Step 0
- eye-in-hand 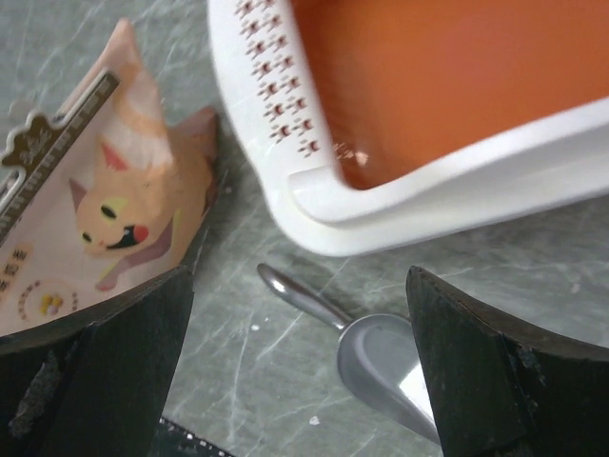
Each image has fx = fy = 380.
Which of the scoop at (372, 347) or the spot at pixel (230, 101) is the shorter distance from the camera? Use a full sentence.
Depth-wise, of the scoop at (372, 347) and the spot at pixel (230, 101), the nearer is the spot at pixel (230, 101).

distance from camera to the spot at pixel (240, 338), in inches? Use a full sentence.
The depth of the spot at pixel (240, 338) is 15.0 inches.

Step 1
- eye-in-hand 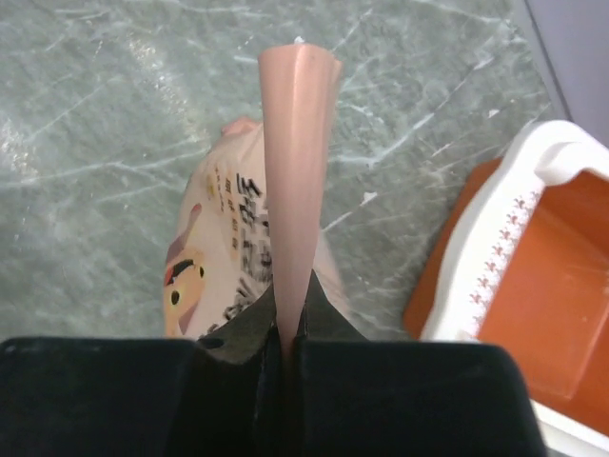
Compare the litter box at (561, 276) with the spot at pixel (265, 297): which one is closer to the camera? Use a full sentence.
Measured from the camera, the closer of the litter box at (561, 276) and the spot at pixel (265, 297) is the spot at pixel (265, 297).

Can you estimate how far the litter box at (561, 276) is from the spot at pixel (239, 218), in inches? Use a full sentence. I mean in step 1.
The actual distance between the spot at pixel (239, 218) and the litter box at (561, 276) is close to 19.5 inches.

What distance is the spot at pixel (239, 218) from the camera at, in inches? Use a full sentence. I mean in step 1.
The distance between the lens and the spot at pixel (239, 218) is 7.7 inches.

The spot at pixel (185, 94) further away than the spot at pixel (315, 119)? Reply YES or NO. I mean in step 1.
YES

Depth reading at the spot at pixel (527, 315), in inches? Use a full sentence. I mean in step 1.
The photo places the spot at pixel (527, 315) at a depth of 19.4 inches.

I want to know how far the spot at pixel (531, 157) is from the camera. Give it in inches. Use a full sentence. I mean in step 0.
Relative to the camera, the spot at pixel (531, 157) sits at a depth of 7.4 inches.

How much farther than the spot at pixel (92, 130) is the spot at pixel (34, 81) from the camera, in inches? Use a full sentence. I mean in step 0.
Relative to the camera, the spot at pixel (34, 81) is deeper than the spot at pixel (92, 130) by 6.8 inches.

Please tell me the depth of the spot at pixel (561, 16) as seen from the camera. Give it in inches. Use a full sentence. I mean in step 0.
The depth of the spot at pixel (561, 16) is 12.3 inches.

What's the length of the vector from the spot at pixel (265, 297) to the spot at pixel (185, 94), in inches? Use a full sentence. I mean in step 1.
The spot at pixel (265, 297) and the spot at pixel (185, 94) are 11.8 inches apart.

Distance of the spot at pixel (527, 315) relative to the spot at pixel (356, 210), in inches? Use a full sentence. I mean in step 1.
The spot at pixel (356, 210) and the spot at pixel (527, 315) sit about 11.3 inches from each other.

